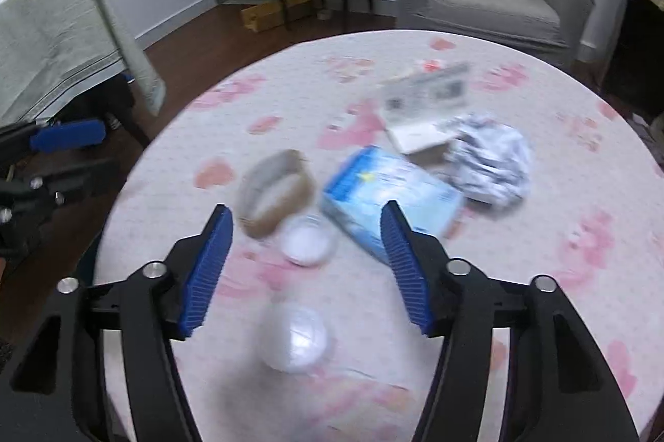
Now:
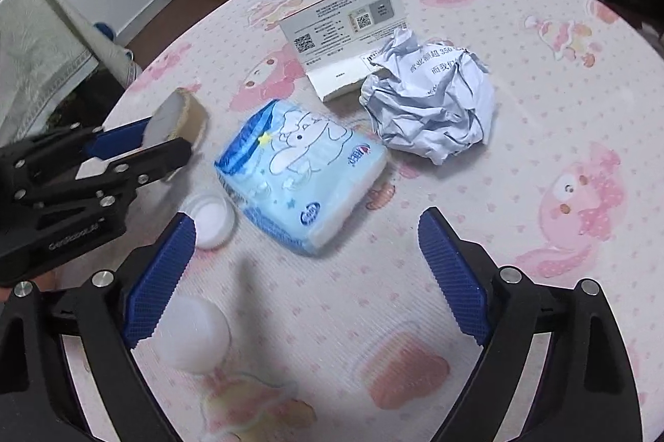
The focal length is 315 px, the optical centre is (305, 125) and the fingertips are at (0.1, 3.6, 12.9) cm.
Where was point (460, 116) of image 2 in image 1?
[516, 177]
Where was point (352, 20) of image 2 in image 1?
[432, 93]
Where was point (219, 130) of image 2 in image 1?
[313, 163]
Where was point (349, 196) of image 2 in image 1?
[441, 227]
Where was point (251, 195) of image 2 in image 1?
[361, 220]
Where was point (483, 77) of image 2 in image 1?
[529, 152]
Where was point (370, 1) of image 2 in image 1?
[448, 81]
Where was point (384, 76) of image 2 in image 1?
[468, 142]
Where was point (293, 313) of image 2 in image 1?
[392, 316]
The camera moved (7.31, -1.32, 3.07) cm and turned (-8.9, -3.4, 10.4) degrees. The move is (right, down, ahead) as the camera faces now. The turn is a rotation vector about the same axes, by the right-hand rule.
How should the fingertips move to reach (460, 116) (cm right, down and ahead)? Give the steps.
Match in image 1: (516, 177)
Lens distortion: too large to triangulate
Depth ≈ 11.8 cm
Right of the camera ≈ 6.4 cm
Down from the camera ≈ -0.4 cm
From the fingertips = (right, down, depth) - fingertips = (6.4, -0.4, 11.8) - (0.1, 3.6, 12.9) = (6.3, -4.0, -1.1) cm
Between the fingers? no
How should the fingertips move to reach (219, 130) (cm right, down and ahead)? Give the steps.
Match in image 1: (313, 163)
Lens distortion: small
Corrected for the turn = (313, 163) rotated by (8.9, 3.4, -10.4) degrees = (334, 110)
Shift in x = 334 - 219 = 115 px
Pixels from centre = 334 - 305 = 29 px
Depth = (focal length × move right - pixels from centre × move ahead) / shift = (315 × 7.31 - 29 × 3.07) / 115 = (2302.65 - 89.03) / 115 = 2213.62 / 115 = 19.2 cm
Right of the camera ≈ -5.4 cm
Down from the camera ≈ 0.3 cm
From the fingertips = (right, down, depth) - fingertips = (-5.4, 0.3, 19.2) - (0.1, 3.6, 12.9) = (-5.5, -3.3, 6.3) cm
Between the fingers? no
